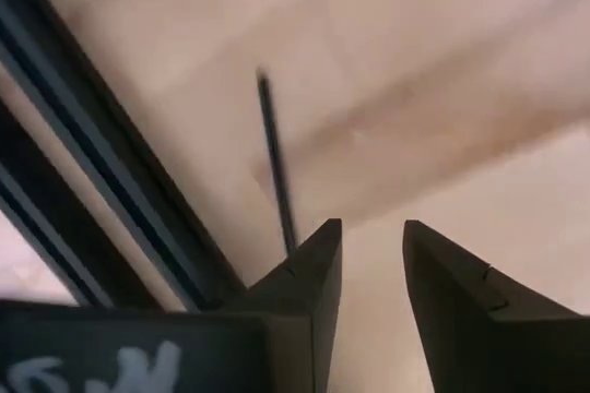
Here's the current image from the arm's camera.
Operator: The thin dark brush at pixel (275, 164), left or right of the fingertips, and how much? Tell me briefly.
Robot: Roughly 4.0 centimeters left.
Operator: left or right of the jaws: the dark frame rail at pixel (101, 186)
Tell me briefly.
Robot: Left.
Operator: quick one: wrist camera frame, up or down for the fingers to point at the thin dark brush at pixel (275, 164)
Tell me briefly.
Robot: It has to go up to point at the thin dark brush at pixel (275, 164).
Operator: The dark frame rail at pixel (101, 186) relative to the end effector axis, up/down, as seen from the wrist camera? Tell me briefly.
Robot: Offset is 0.9 centimeters up.
